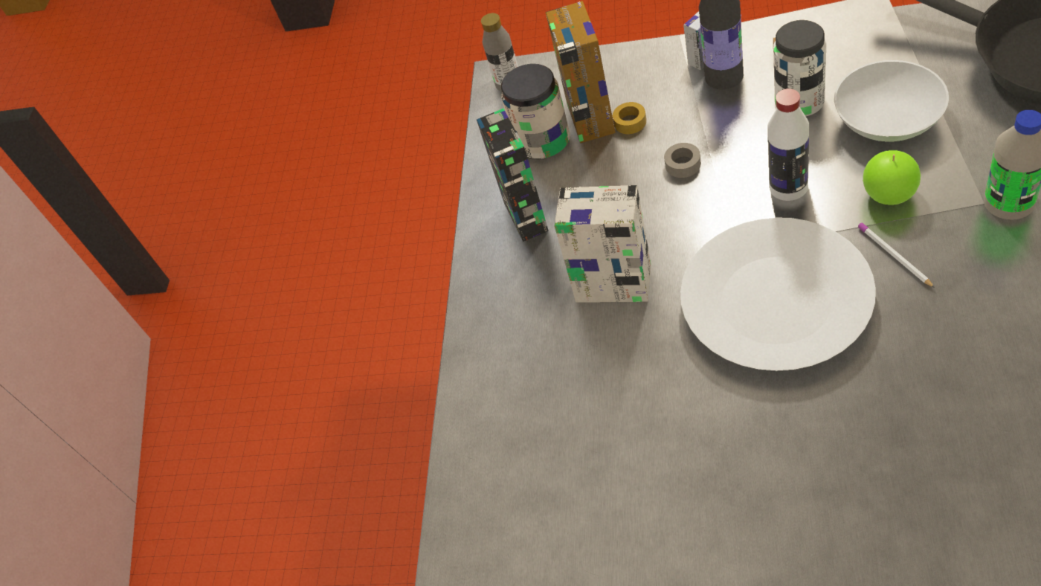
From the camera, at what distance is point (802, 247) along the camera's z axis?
4.578 feet

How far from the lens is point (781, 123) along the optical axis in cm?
135.8

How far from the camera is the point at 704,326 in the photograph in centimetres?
134.4

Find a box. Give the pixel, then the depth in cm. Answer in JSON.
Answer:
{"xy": [581, 71], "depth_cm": 150.3}

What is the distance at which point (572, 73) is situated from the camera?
4.928 feet

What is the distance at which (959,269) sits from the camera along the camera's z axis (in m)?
1.34

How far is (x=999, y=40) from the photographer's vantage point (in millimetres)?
1553

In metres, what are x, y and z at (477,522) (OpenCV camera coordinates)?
(-0.053, 0.279, 1.265)

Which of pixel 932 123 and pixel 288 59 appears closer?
pixel 932 123

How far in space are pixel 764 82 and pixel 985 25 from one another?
1.063 feet

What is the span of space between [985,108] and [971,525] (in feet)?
2.12

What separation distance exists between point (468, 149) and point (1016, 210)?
2.613 ft

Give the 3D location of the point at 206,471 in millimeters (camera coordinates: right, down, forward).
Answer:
(-685, 390, 2270)

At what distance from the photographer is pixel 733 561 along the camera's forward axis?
117.0cm

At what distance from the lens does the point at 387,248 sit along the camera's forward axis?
8.373 ft

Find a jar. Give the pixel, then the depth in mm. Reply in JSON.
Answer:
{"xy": [801, 63], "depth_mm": 1459}

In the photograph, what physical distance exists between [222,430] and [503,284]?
43.78 inches

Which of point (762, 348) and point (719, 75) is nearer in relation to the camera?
point (762, 348)
